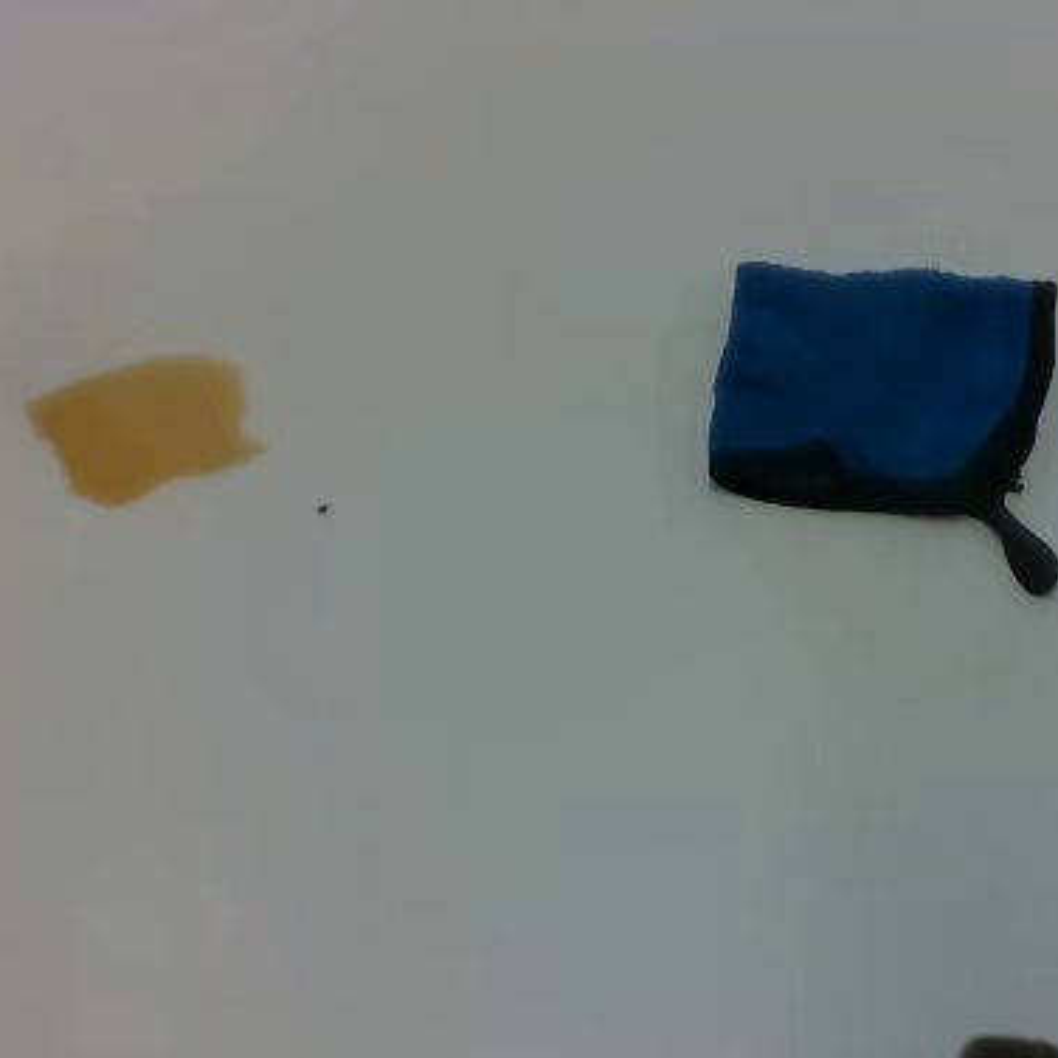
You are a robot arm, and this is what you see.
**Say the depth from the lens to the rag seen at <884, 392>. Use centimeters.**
I'd estimate 60.8 cm.

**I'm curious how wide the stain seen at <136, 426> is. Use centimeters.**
About 6.8 cm, judging by the image.

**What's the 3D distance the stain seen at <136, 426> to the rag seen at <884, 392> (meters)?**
Estimated: 0.267 m.

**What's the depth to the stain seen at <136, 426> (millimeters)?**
The stain seen at <136, 426> sits about 615 mm away.

